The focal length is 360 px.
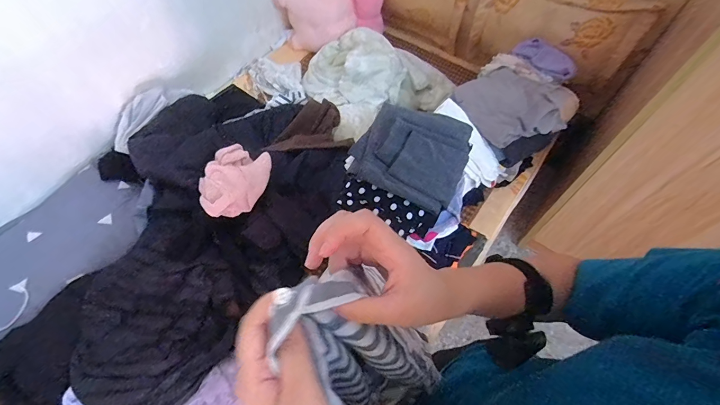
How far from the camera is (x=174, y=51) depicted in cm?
119.4

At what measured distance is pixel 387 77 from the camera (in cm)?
125.7

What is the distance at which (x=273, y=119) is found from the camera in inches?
45.97

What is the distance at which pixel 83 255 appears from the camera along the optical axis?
1007mm

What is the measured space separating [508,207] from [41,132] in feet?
4.77

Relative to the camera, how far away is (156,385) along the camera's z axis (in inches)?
30.49

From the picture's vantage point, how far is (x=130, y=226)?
41.59 inches

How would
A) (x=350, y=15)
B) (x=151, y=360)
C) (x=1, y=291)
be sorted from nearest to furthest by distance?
1. (x=151, y=360)
2. (x=1, y=291)
3. (x=350, y=15)

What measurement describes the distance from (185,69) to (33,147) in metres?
0.50

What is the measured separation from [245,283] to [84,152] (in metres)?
0.72

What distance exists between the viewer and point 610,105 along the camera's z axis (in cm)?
133.4

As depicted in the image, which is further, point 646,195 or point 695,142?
point 646,195

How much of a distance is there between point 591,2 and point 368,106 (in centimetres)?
75.9

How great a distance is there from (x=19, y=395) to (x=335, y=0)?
5.088ft

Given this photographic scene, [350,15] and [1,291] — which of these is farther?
[350,15]

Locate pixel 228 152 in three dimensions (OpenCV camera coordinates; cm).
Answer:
(-35.3, -13.3, 97.8)

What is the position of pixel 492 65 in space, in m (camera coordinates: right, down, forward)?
(0.442, -0.455, 1.214)

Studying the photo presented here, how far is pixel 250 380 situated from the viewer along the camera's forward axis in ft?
0.75

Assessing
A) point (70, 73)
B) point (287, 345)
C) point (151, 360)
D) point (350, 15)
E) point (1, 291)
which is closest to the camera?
point (287, 345)

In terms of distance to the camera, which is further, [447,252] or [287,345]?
[447,252]

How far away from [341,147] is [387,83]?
33.7 cm

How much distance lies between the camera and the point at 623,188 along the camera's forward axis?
1030 millimetres

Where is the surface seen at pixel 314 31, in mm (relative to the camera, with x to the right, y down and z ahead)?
(-187, -707, 1503)
